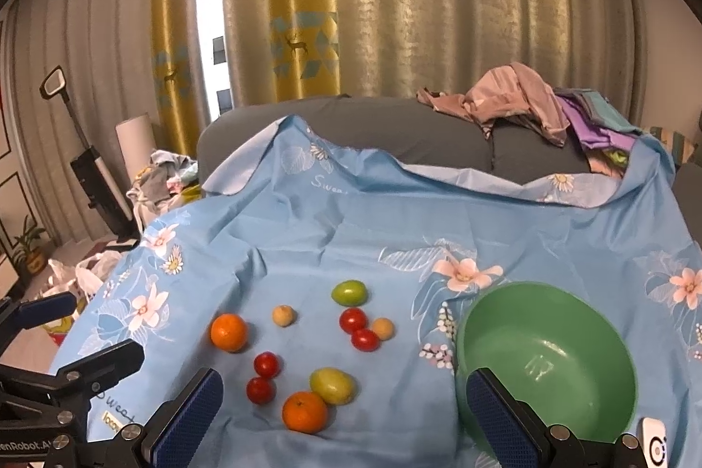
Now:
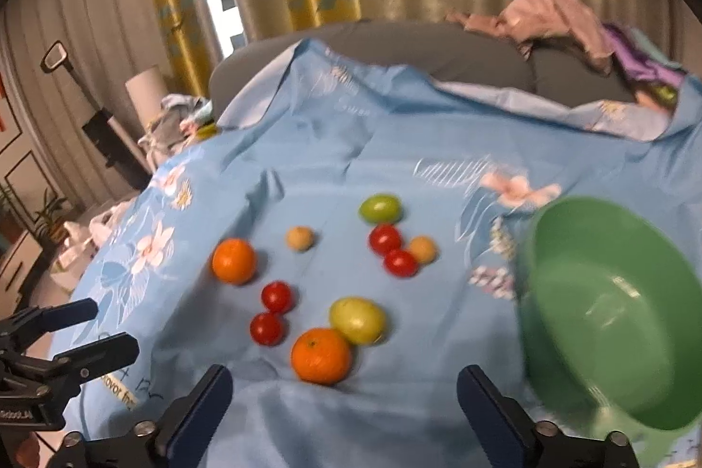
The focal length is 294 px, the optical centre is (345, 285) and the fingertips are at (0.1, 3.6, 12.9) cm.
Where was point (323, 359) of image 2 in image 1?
[308, 415]
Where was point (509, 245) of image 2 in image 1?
[451, 326]
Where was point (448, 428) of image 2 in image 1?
[403, 464]
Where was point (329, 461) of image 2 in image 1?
out of view
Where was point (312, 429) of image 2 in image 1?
[301, 465]
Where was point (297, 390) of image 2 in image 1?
[287, 436]
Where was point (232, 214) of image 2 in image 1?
[224, 289]
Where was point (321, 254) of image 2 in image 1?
[301, 330]
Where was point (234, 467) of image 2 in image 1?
out of view
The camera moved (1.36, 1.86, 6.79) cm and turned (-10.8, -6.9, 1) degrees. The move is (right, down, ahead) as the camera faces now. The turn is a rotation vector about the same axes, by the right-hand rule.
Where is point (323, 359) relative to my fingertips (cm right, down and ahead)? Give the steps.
Same point in image 1: (308, 415)
Lens distortion: too large to triangulate
Depth by eye ~ 18.8 cm
Right of the camera ~ -1.4 cm
Down from the camera ~ 4.9 cm
From the fingertips = (right, down, depth) - fingertips = (-1.4, 4.9, 18.8) - (0.1, 3.6, 12.9) = (-1.5, 1.3, 5.9) cm
Would the fingertips close on that exact spot? no
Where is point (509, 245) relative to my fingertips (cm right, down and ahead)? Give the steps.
Same point in image 1: (451, 326)
Lens distortion: too large to triangulate
Depth by eye ~ 22.3 cm
Right of the camera ~ 14.1 cm
Down from the camera ~ -3.4 cm
From the fingertips = (right, down, depth) - fingertips = (14.1, -3.4, 22.3) - (0.1, 3.6, 12.9) = (14.0, -7.0, 9.4) cm
Would the fingertips close on that exact spot? no
